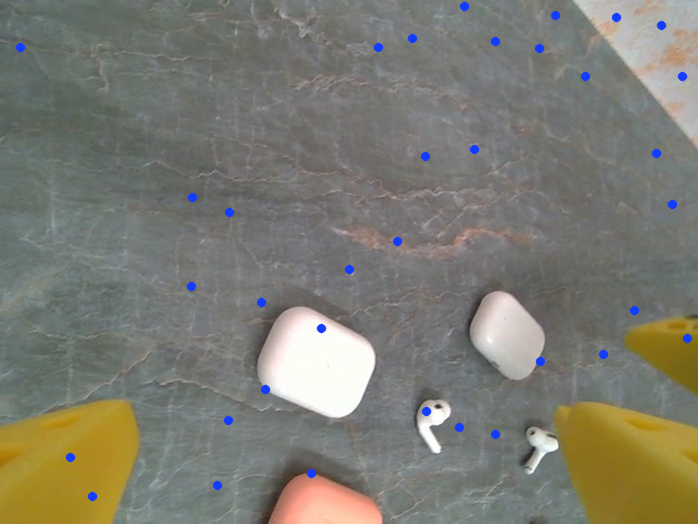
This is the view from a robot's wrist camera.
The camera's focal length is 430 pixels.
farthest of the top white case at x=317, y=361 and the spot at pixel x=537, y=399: The spot at pixel x=537, y=399.
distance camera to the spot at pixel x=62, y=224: 0.18 m.
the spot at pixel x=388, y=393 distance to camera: 0.25 m.
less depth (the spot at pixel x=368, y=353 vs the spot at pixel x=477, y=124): The spot at pixel x=368, y=353.
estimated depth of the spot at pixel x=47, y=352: 0.17 m.
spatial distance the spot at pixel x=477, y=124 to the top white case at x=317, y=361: 0.21 m.
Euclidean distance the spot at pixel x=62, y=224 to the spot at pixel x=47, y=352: 0.05 m.
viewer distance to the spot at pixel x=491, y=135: 0.32 m.
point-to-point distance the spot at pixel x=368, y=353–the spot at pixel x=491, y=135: 0.20 m.
